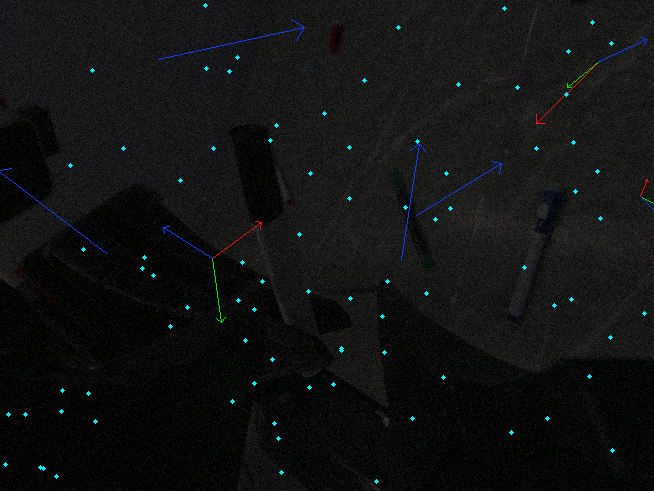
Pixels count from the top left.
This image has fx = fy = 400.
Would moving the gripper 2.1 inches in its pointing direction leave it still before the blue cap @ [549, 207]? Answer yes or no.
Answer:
yes
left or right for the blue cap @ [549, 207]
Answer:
I'm going with right.
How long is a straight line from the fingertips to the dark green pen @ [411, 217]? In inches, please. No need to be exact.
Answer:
Estimated at 10 inches.
